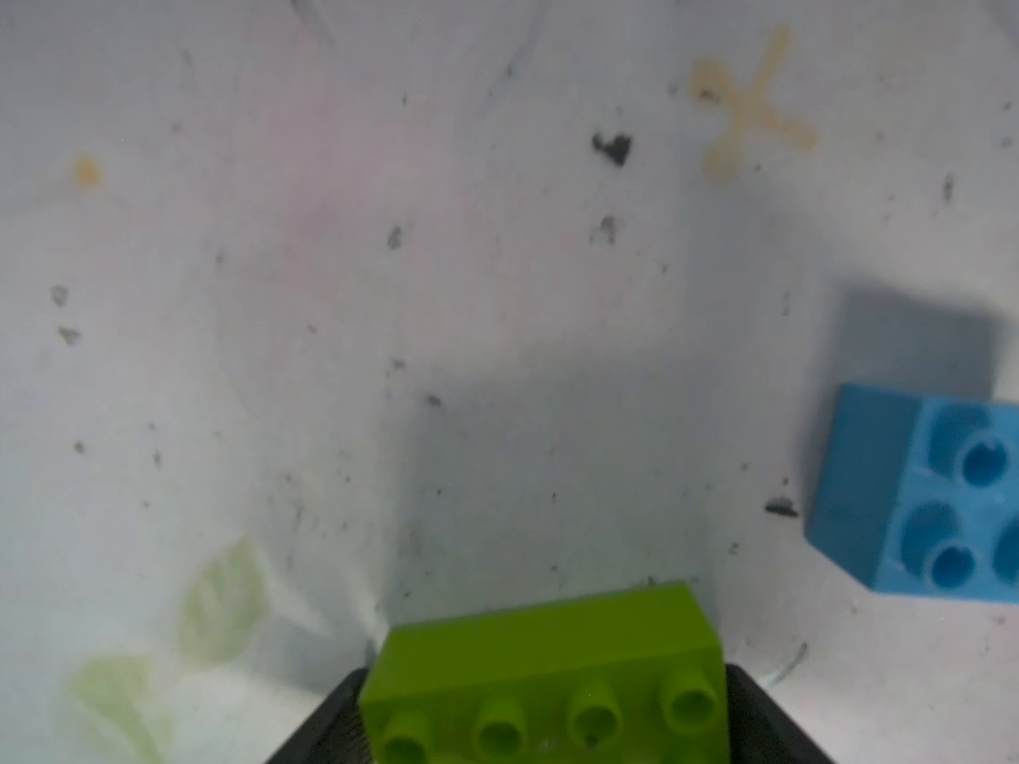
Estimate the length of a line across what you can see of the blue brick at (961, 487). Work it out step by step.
Real size ≈ 3.1 cm
Endpoints: (948, 598), (972, 401)
Size in the image = √((972 − 948)² + (598 − 401)²) = 198 px
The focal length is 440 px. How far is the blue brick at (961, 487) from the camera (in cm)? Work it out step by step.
Distance from the camera = focal length × real size / size in the image = 440 × 3.1 / 198 = 6.9 cm
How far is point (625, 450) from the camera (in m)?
0.09
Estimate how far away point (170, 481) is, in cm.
8.5
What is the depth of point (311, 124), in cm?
7.4
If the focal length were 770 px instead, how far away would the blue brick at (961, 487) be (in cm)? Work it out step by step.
Distance from the camera = focal length × real size / size in the image = 770 × 3.1 / 198 = 12.1 cm
